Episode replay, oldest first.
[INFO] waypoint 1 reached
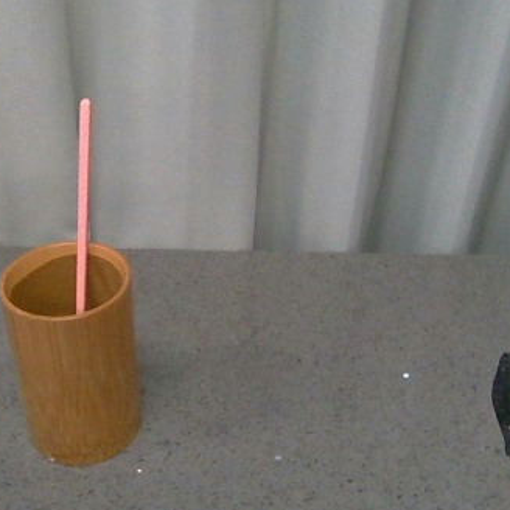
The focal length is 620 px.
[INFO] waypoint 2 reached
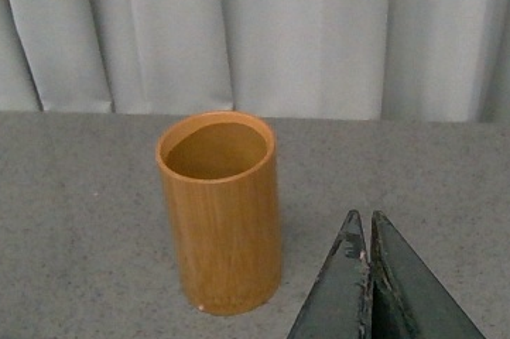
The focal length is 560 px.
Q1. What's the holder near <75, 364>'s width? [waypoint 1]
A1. around 73 mm

